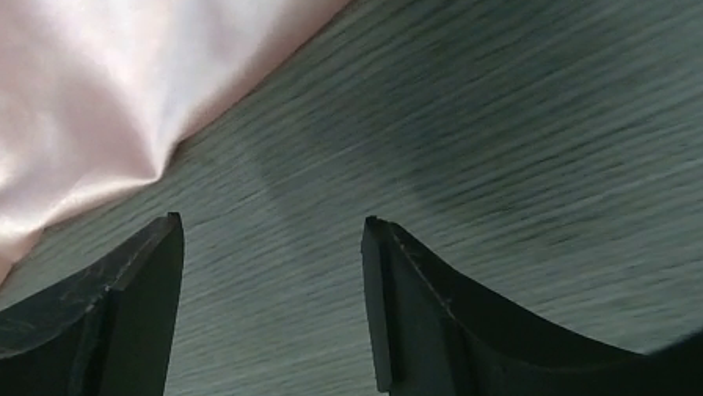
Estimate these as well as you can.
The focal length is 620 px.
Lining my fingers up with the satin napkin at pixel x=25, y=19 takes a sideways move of 9.1 centimetres left.
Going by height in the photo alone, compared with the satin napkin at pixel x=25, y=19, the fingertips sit lower.
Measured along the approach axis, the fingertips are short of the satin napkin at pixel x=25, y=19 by 9.8 centimetres.
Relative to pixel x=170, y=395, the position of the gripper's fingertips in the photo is higher.
